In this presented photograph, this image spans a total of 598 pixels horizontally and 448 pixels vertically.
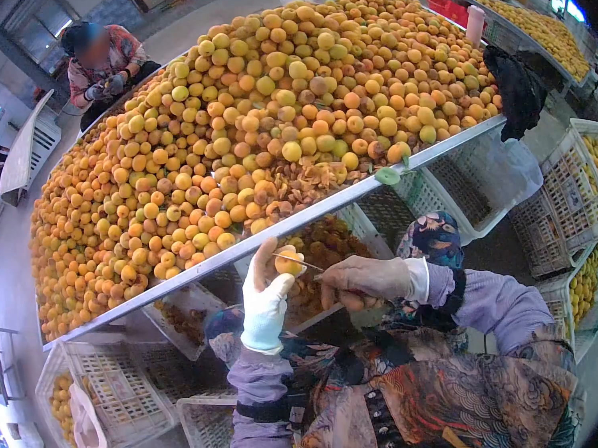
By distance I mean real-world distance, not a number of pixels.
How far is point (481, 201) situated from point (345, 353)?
830 mm

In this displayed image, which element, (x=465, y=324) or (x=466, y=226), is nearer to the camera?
(x=465, y=324)

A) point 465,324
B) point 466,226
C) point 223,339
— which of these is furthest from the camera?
point 466,226

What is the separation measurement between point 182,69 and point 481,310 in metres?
0.815

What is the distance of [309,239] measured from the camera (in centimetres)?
80.8

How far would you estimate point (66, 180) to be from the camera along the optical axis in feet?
1.779

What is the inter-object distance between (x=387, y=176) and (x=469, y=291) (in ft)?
0.868

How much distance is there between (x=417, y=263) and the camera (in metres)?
0.306

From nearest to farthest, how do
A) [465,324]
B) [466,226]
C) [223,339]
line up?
1. [465,324]
2. [223,339]
3. [466,226]

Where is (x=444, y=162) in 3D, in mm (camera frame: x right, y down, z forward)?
(639, -270, 907)

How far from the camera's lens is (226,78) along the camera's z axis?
1.794 feet

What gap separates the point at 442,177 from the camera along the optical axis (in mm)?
905

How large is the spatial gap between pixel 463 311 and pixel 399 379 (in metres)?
0.131

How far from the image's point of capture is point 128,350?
0.609 meters

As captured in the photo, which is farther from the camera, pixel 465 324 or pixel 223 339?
pixel 223 339

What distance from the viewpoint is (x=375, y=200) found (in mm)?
929

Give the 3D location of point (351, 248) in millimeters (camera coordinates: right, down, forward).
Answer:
(163, 75, 739)

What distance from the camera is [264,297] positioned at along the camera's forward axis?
33.0 centimetres

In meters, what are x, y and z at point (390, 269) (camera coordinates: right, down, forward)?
(0.121, 0.059, 0.304)

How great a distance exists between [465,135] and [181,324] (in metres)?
1.151

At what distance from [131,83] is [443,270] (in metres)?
1.373

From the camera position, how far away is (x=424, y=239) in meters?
0.405
